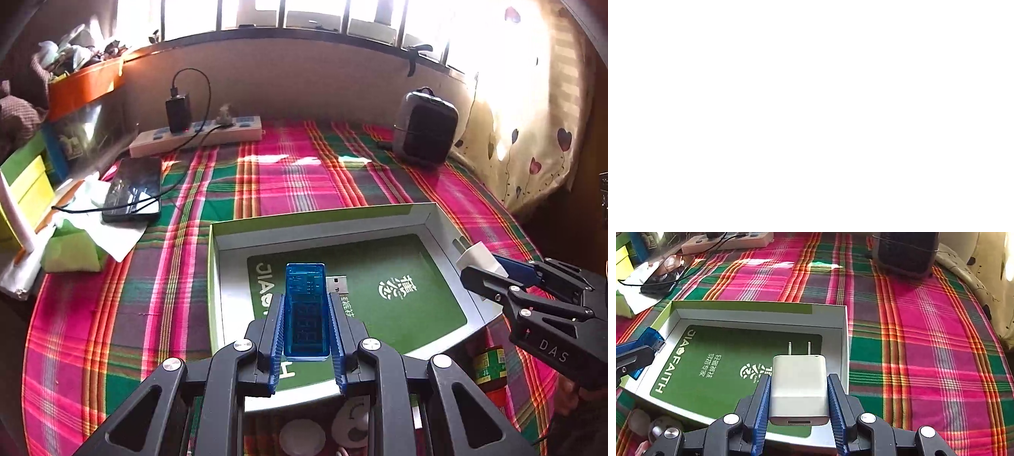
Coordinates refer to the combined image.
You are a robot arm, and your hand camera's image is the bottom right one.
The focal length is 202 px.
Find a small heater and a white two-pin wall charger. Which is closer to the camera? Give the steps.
Small heater: at (908, 237), depth ≈ 26.9 cm
White two-pin wall charger: at (798, 389), depth ≈ 10.9 cm
Compare the depths: 10.9 < 26.9
Closer to the camera: white two-pin wall charger
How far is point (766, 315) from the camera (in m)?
0.239
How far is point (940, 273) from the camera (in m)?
0.335
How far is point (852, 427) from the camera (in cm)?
6.9
